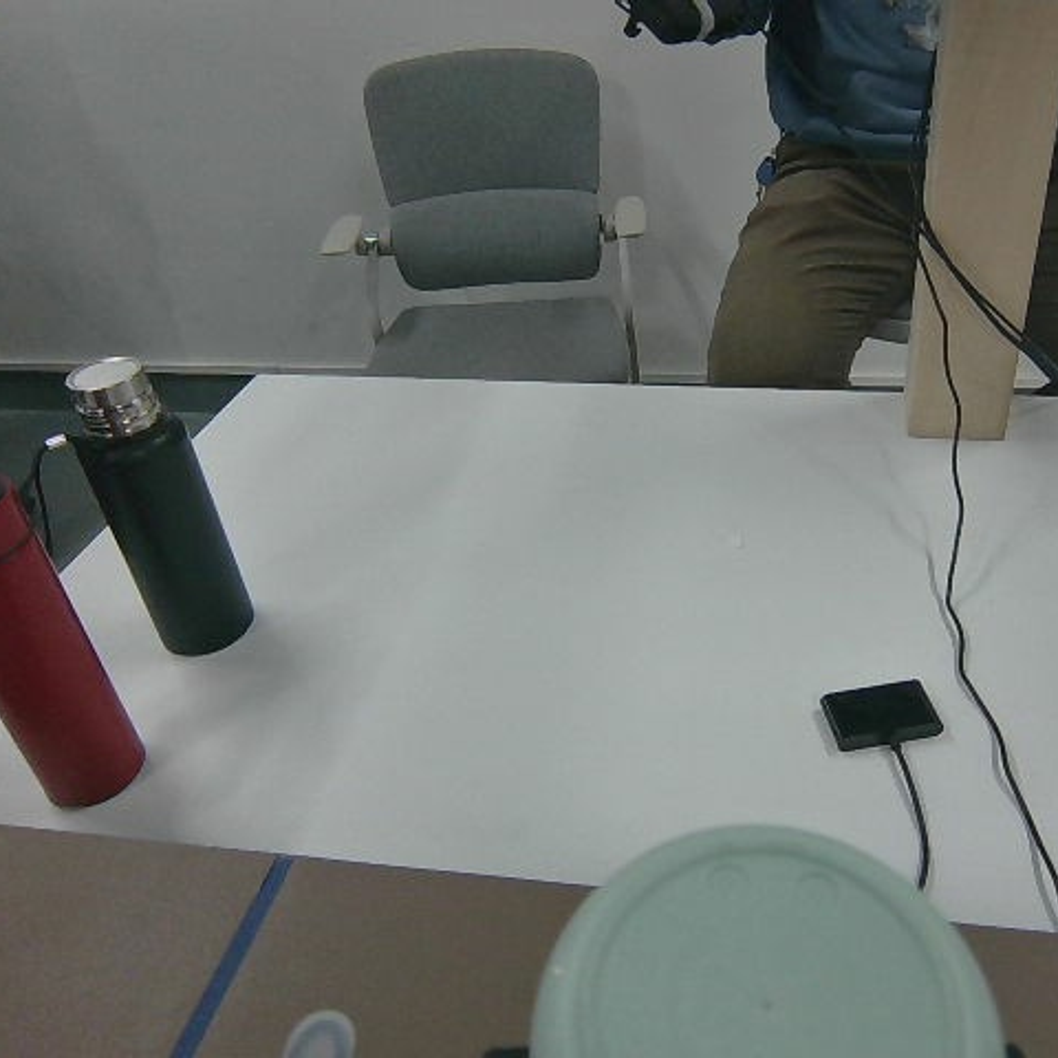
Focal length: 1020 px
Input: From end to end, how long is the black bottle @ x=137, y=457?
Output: 233 millimetres
